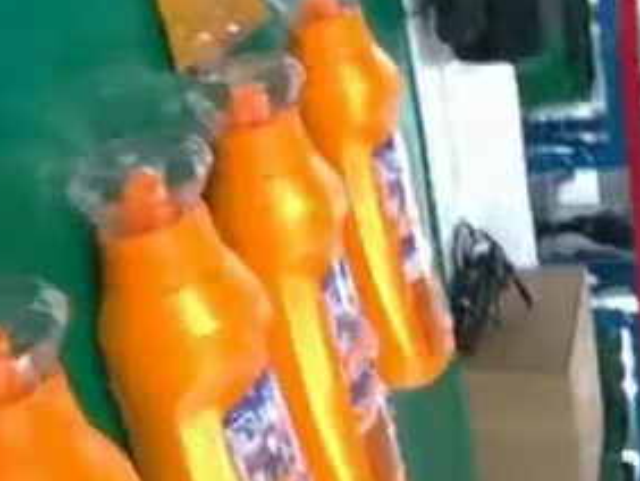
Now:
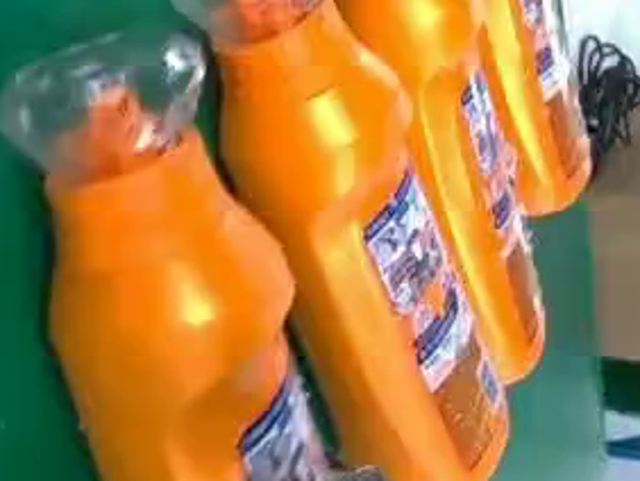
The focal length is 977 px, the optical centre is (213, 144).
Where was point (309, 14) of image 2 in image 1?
[183, 215]
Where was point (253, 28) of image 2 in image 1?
[134, 223]
